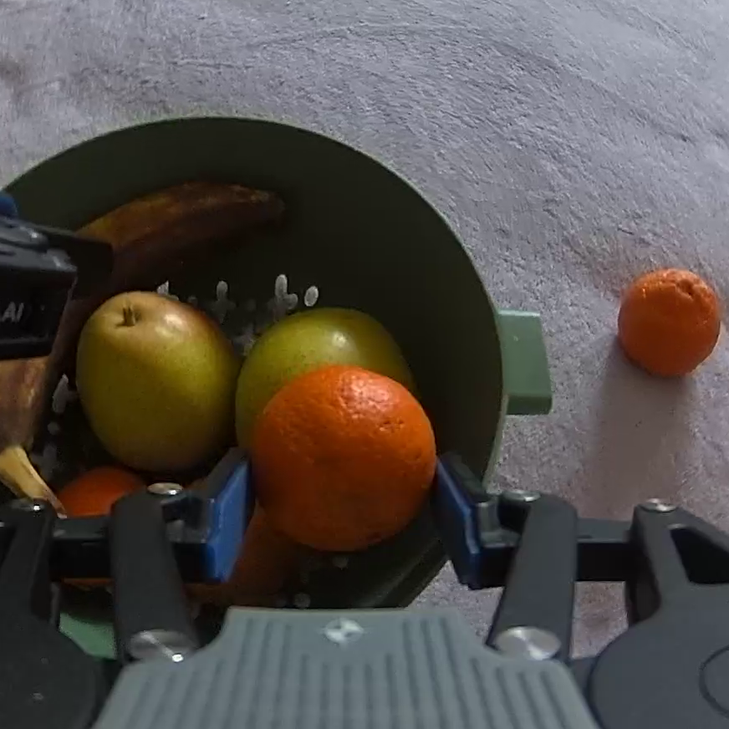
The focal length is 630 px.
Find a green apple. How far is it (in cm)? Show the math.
Location: (156, 367)
Opposite edges: (143, 470), (166, 297)
Size in pixels = sqrt((166 - 143)**2 + (470 - 297)**2) = 175 px
Real size ~ 6.0 cm
Depth = focal length * real size / size in pixels = 630 * 6.0 / 175 = 21.6 cm
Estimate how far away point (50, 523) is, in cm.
8.6
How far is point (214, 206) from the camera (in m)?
0.228
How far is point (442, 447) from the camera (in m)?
0.193
